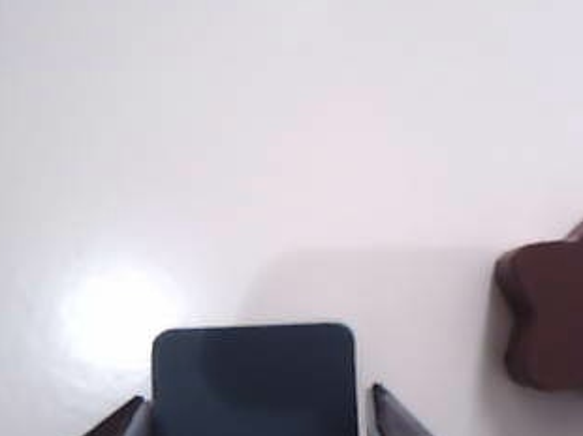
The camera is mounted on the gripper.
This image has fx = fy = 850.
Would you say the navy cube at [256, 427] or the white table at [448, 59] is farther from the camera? the white table
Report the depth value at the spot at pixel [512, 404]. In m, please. 0.14 m
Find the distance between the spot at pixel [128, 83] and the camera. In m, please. 0.15 m
